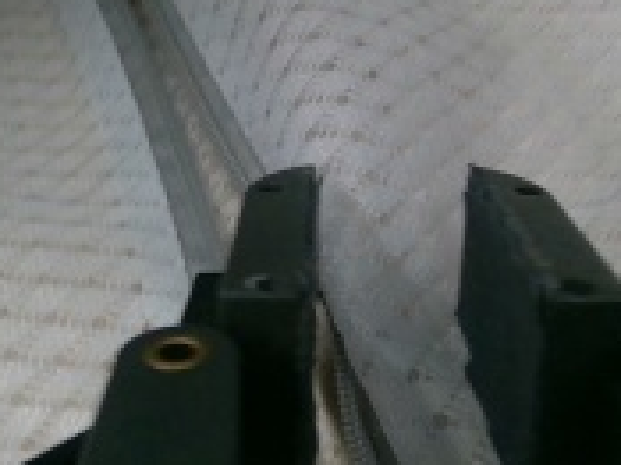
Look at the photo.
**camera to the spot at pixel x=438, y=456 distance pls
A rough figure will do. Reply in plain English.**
Along the camera's viewing axis, the spot at pixel x=438, y=456 is 0.09 metres out.

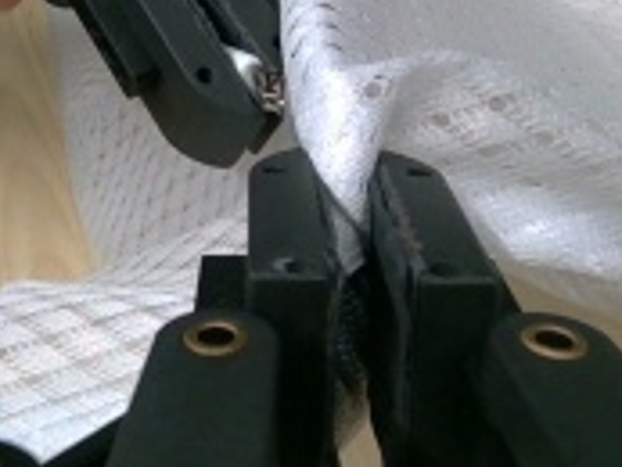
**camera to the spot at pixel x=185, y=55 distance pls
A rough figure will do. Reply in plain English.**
Along the camera's viewing axis, the spot at pixel x=185, y=55 is 0.13 metres out.

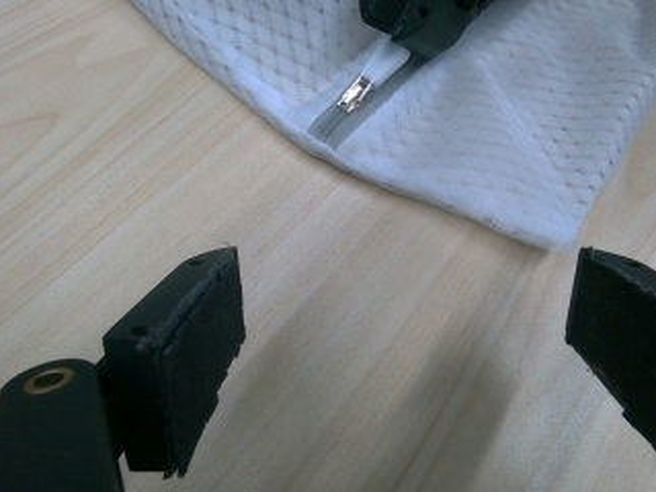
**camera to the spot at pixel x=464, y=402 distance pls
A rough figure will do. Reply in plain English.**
Along the camera's viewing axis, the spot at pixel x=464, y=402 is 0.11 metres out.

